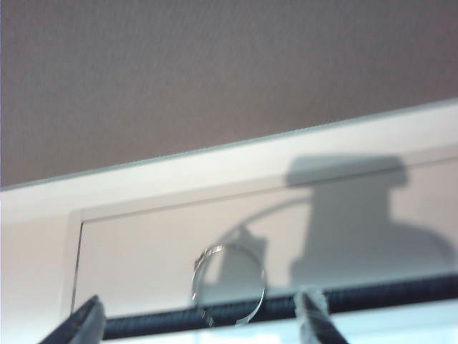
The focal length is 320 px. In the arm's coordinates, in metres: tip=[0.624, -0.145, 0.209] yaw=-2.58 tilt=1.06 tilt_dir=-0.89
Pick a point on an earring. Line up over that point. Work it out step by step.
Earring: at (230, 283)
Where the gripper would land: (268, 328)
Offset right in the picture ~ -0.028 m
Offset up in the picture ~ 0.031 m
Picture right, in the arm's axes = (cos(yaw), sin(yaw)) = (cos(-2.58), sin(-2.58)) = (-0.846, -0.533)
Picture up, in the arm's axes = (-sin(yaw), cos(yaw)) = (0.533, -0.846)
Move = offset right * picture right + offset up * picture up = -0.028 * (-0.846, -0.533) + 0.031 * (0.533, -0.846) = (0.040, -0.011) m
Target = tip + move = (0.624, -0.145) + (0.040, -0.011) = (0.664, -0.156) m
Length of the move = sqrt(0.040**2 + (-0.011)**2) = 0.041 m
Lined up before the move (within 0.02 m)? 0.041 >= 0.02, so no
